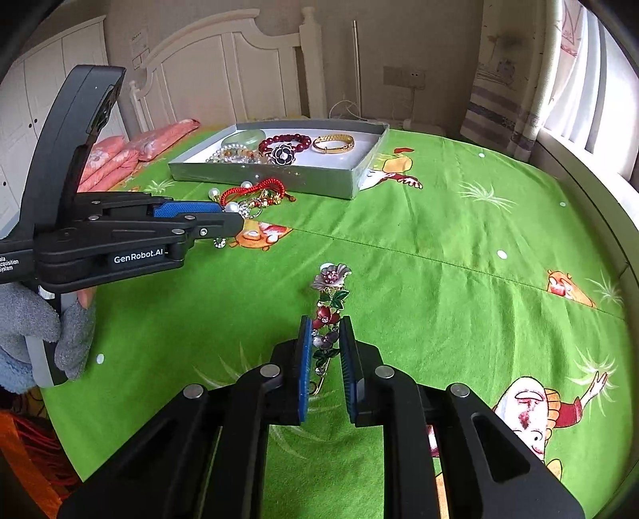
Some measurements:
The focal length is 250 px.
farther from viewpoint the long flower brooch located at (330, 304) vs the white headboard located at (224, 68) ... The white headboard
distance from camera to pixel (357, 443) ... 3.8 inches
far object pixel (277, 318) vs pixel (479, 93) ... Pixel (479, 93)
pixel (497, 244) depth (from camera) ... 6.9 inches
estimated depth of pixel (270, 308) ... 6.2 inches
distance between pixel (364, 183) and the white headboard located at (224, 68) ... 50.4 inches
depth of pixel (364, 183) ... 9.9 inches
